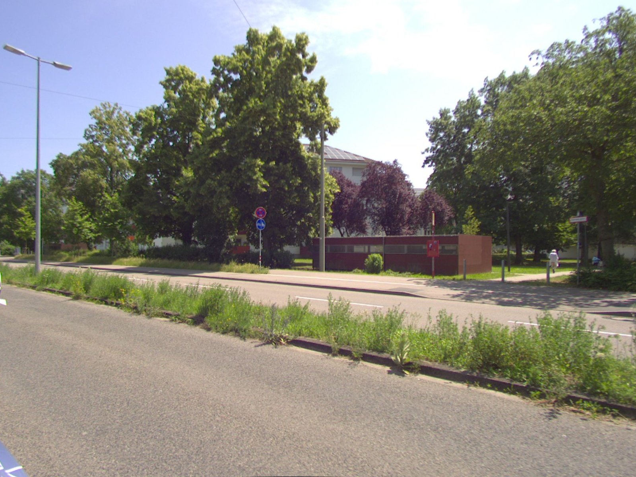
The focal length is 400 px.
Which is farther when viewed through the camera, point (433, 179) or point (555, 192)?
point (433, 179)

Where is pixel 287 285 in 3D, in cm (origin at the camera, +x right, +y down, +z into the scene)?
(-130, 192, 1679)

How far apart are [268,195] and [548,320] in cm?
2293

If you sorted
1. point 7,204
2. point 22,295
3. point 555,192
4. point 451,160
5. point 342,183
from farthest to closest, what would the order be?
point 7,204 > point 451,160 > point 555,192 > point 342,183 > point 22,295

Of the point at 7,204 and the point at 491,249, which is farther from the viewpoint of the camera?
the point at 7,204

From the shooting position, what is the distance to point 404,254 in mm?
24306

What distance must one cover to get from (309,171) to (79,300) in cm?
2025

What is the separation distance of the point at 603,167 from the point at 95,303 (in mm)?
18061

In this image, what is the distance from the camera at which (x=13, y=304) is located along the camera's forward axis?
397 inches

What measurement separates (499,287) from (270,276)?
1099 cm

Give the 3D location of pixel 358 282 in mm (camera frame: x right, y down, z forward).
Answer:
(1778, 1882, 17759)

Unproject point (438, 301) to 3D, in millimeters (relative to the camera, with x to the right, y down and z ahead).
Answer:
(3692, 1895, 12448)

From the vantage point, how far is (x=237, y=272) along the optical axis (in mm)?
22680

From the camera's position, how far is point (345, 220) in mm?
39929

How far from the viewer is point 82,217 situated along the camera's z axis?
4508 cm

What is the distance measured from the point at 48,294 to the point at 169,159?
27129mm

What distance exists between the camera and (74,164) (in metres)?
39.8

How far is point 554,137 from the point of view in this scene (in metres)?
15.8

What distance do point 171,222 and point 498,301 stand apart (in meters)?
30.3

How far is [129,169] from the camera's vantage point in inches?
1677

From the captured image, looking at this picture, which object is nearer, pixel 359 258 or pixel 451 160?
pixel 359 258

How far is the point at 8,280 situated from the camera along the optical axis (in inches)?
579

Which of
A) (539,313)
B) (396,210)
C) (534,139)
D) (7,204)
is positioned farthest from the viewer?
(7,204)
